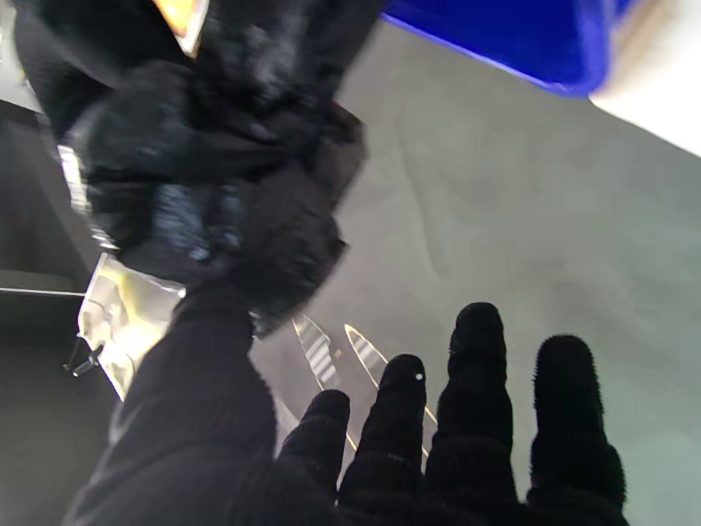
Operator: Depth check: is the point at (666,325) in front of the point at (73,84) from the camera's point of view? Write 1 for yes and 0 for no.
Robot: 0
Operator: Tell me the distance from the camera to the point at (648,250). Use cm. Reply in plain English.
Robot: The camera sees the point at (648,250) at a depth of 43.3 cm.
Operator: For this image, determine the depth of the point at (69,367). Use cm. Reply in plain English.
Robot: From the look of it, the point at (69,367) is 339.1 cm from the camera.
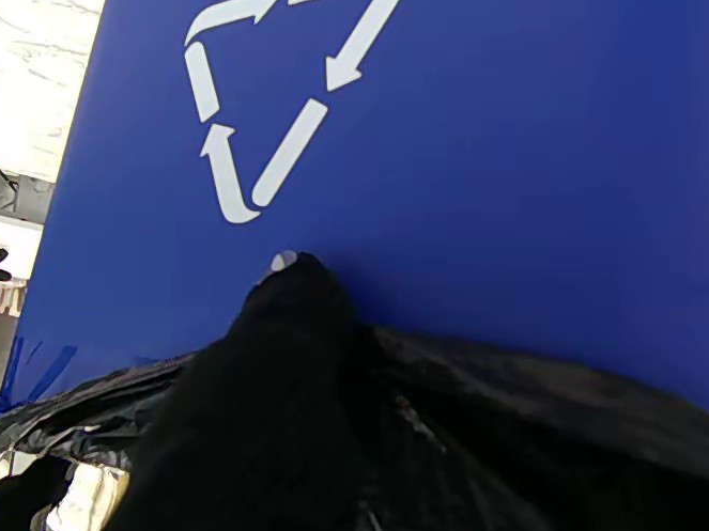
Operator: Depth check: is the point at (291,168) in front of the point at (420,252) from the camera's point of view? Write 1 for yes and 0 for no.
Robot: 0
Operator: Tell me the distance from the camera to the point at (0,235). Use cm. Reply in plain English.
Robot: The camera sees the point at (0,235) at a depth of 144.0 cm.
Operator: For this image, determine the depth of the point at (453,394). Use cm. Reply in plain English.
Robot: From the look of it, the point at (453,394) is 10.1 cm from the camera.
